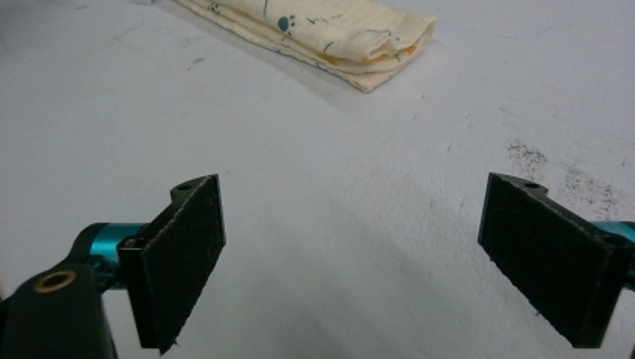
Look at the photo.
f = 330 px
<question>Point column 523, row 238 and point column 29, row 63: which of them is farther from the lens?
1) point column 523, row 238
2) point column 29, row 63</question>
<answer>2) point column 29, row 63</answer>
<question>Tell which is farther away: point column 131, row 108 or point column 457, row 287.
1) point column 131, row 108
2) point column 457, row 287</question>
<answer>1) point column 131, row 108</answer>
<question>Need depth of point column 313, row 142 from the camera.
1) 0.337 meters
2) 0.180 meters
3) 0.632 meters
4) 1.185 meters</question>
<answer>2) 0.180 meters</answer>
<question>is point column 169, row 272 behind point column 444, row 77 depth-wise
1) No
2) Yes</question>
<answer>1) No</answer>
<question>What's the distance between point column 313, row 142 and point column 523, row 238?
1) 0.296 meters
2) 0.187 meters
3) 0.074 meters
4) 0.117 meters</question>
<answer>4) 0.117 meters</answer>
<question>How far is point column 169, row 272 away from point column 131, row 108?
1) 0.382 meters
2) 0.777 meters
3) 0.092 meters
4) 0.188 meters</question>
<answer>4) 0.188 meters</answer>
